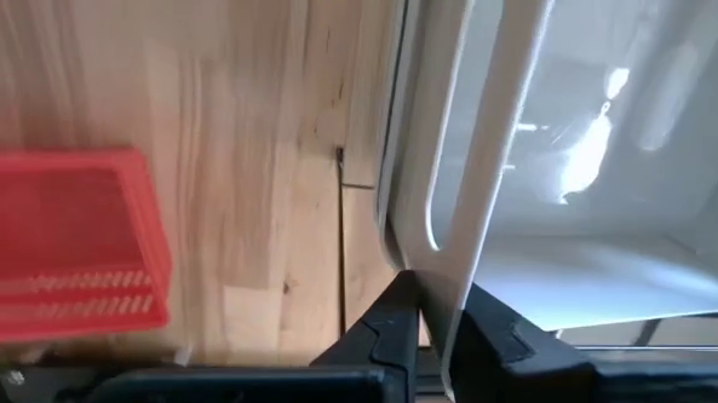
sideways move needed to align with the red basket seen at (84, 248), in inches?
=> For the red basket: 8.9 in left.
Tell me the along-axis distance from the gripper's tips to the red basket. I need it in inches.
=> About 6.0 in.
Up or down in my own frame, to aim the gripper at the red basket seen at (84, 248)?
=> It's down.
